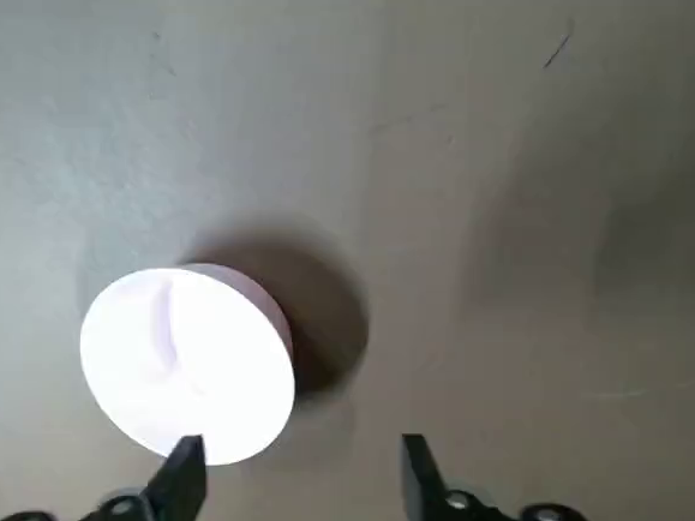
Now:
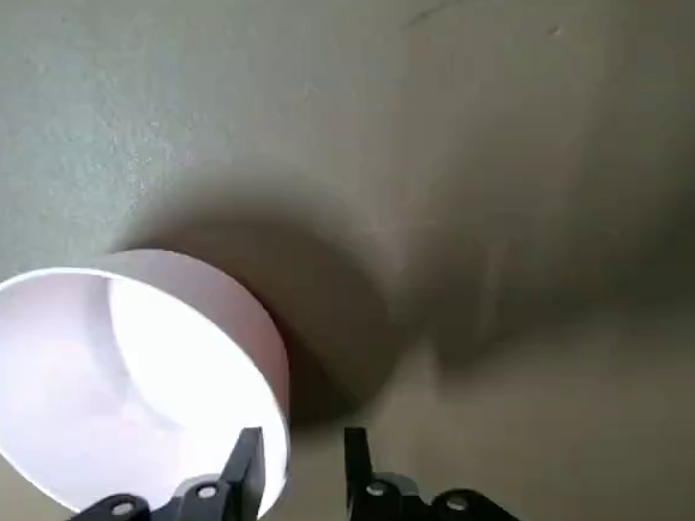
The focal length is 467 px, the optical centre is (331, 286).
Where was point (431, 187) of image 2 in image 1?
[386, 227]
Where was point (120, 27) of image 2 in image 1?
[198, 128]
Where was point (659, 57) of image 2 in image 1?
[511, 155]
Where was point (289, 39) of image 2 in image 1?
[300, 138]
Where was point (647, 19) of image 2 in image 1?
[501, 136]
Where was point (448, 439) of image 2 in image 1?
[403, 402]
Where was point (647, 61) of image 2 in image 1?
[505, 157]
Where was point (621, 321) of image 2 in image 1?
[509, 313]
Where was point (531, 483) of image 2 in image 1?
[462, 435]
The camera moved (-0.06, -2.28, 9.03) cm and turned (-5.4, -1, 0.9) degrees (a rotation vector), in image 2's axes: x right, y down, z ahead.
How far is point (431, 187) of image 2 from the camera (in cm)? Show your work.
Same point in image 1: (386, 227)
Lens distortion: small
Without the rotation = (386, 227) rotated by (5.4, 1, -0.9) degrees = (394, 180)
Shift in x = 394 - 431 = -37 px
Pixels from centre = 394 - 331 = 63 px
Depth = (focal length * move right - pixels from centre * move ahead) / shift = (467 * (-0.06) - 63 * 9.03) / (-37) = (-28.02 - 568.89) / (-37) = -596.91 / (-37) = 16.1 cm
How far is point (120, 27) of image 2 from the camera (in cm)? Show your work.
Same point in image 1: (198, 128)
Lens distortion: small
Without the rotation = (198, 128) rotated by (5.4, 1, -0.9) degrees = (199, 80)
Shift in x = 199 - 120 = 79 px
Pixels from centre = 199 - 331 = -132 px
Depth = (focal length * move right - pixels from centre * move ahead) / shift = (467 * (-0.06) - (-132) * 9.03) / 79 = (-28.02 - (-1191.96)) / 79 = 1163.94 / 79 = 14.7 cm
